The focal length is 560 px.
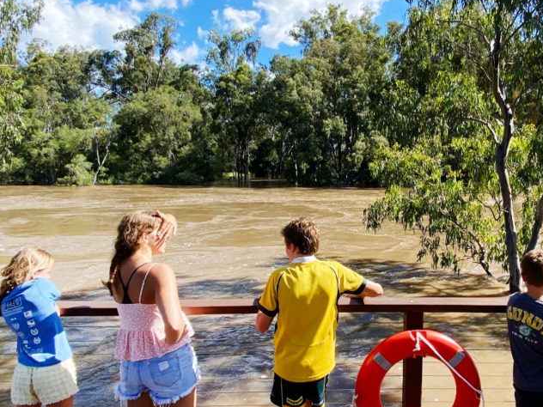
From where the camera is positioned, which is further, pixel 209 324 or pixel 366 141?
pixel 366 141

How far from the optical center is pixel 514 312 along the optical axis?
6.73ft

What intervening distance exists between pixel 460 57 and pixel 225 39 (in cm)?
4256

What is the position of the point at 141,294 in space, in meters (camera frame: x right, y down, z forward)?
(-0.46, 0.33, 2.07)

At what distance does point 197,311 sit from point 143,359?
36cm

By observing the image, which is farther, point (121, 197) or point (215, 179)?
point (215, 179)

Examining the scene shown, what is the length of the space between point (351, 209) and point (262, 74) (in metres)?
19.2

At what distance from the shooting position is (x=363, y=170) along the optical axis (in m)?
37.9

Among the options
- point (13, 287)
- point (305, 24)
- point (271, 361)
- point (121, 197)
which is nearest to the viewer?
point (13, 287)

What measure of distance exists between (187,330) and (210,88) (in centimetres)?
4866

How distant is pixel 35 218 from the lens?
74.1 ft

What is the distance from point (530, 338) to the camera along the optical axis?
1999mm

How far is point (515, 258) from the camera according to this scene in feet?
25.1

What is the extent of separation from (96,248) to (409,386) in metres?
14.4

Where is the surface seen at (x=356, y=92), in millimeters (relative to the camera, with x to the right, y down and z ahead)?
(5540, -7157, 36068)

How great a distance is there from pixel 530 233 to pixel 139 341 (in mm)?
7157

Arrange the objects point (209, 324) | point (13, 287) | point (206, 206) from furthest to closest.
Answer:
1. point (206, 206)
2. point (209, 324)
3. point (13, 287)

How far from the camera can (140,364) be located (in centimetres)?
209

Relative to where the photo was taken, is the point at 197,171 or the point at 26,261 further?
the point at 197,171

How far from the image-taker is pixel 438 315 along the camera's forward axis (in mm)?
8562

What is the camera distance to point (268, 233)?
1823 cm

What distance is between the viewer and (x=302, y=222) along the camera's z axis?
2150 millimetres

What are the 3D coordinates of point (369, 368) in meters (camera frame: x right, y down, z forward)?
(0.40, 0.67, 2.22)
